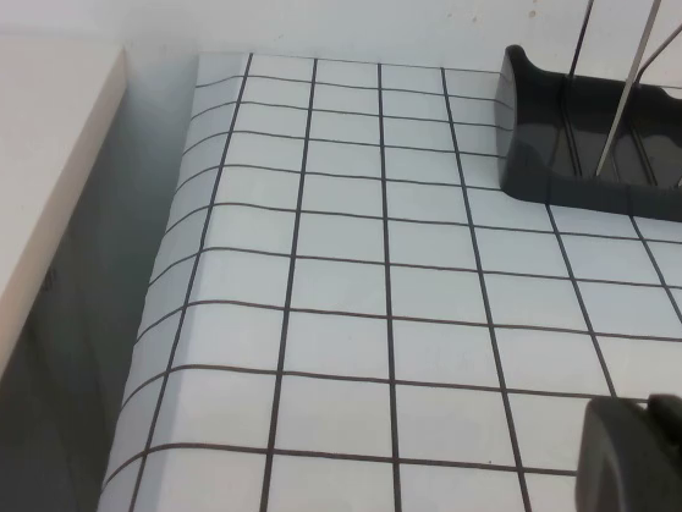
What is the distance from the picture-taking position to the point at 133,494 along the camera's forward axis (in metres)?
0.279

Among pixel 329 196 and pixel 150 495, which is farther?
pixel 329 196

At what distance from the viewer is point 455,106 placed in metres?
0.545

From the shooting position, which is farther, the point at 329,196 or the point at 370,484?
the point at 329,196

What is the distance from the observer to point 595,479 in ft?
0.342

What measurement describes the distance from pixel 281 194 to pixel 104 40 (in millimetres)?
246

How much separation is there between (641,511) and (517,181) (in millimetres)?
384

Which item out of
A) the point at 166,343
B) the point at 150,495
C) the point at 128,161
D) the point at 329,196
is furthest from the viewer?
the point at 128,161

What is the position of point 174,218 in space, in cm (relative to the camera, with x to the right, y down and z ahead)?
(-9.7, -2.2, 43.2)

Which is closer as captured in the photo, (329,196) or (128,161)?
(329,196)

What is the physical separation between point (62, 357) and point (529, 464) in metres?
0.520

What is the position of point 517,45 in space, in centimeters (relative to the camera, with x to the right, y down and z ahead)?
(13.4, -15.9, 56.2)

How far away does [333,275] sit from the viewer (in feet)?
1.246

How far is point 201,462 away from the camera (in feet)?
0.940

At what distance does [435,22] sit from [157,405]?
1.277ft

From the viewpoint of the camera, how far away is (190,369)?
324 millimetres

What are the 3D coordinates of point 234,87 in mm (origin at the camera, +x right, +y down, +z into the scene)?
(-78, -123, 540)

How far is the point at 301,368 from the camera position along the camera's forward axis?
328 mm

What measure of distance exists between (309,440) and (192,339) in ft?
0.254

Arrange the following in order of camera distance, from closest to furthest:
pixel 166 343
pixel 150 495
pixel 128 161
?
1. pixel 150 495
2. pixel 166 343
3. pixel 128 161

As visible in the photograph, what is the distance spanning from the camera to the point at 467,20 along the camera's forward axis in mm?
575

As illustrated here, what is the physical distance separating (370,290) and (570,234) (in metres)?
0.132

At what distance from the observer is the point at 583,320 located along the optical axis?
1.208 ft
